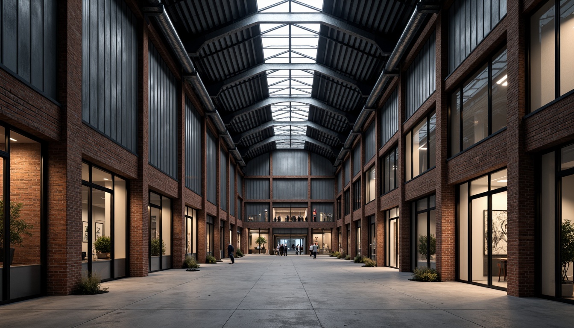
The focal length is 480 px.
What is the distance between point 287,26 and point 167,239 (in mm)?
14118

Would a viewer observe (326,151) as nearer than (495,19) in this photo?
No

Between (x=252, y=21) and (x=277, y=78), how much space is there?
11969 millimetres

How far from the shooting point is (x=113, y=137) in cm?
1792

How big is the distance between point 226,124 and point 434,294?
94.1 ft

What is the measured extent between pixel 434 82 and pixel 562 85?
30.0 feet

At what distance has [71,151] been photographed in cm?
1403

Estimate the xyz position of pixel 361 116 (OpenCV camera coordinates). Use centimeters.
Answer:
(531, -338, 3462)

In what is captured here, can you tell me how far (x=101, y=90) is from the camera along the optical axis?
16.7 meters

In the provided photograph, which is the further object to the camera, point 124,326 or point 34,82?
point 34,82

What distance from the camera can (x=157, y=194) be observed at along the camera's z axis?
25.2 metres

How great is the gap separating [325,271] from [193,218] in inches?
475

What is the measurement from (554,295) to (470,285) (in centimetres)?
523

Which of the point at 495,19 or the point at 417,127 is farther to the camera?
the point at 417,127

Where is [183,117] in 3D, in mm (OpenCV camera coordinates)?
(-6151, -2741, 28578)

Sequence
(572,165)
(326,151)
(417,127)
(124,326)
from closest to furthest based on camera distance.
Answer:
(124,326) → (572,165) → (417,127) → (326,151)

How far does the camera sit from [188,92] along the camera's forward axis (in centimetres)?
2967

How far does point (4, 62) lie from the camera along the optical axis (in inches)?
432

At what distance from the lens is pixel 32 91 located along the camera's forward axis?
12.1 metres

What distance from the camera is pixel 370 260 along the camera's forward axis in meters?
32.1

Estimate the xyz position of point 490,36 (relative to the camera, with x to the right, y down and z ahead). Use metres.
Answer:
(6.50, -4.05, 15.39)

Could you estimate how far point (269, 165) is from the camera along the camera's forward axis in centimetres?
6369

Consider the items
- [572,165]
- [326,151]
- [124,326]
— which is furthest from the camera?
[326,151]
